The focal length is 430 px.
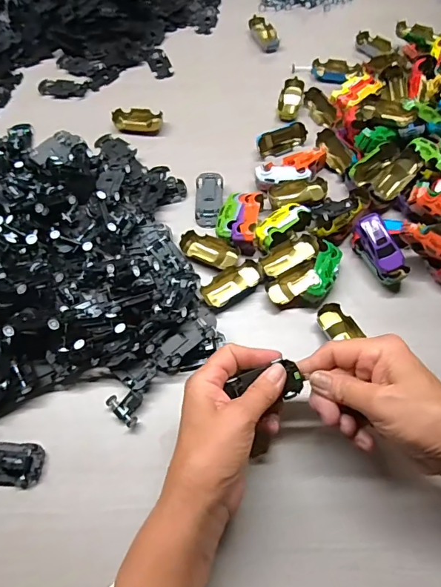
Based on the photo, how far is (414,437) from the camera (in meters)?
0.278

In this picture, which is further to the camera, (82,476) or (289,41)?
(289,41)

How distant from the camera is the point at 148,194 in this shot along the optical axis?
48.8 cm

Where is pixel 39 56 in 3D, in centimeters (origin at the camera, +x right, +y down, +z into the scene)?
(-26.2, -34.3, 62.8)

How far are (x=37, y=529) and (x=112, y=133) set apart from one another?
435 millimetres

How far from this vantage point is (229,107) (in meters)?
0.568

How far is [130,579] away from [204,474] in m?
0.076

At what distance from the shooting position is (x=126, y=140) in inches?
21.15

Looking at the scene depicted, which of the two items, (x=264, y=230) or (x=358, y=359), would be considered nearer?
(x=358, y=359)

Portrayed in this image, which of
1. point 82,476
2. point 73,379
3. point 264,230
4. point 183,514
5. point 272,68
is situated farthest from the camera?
point 272,68

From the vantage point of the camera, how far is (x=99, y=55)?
2.016 feet

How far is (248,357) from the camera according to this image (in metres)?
0.348

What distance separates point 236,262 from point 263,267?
2.9cm

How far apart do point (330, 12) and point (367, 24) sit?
6.0 centimetres

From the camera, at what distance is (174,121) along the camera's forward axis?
0.557 meters

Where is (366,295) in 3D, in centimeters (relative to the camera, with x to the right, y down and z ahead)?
(14.7, 0.2, 43.3)

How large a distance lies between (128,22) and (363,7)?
0.367 m

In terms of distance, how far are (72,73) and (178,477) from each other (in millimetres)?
562

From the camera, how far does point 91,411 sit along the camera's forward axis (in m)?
0.386

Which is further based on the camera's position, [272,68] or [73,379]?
[272,68]

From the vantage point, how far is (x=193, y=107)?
1.866 ft

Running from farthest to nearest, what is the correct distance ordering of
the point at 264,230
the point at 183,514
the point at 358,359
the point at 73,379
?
the point at 264,230 > the point at 73,379 > the point at 358,359 > the point at 183,514

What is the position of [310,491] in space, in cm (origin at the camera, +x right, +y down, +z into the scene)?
(7.3, 15.9, 35.1)
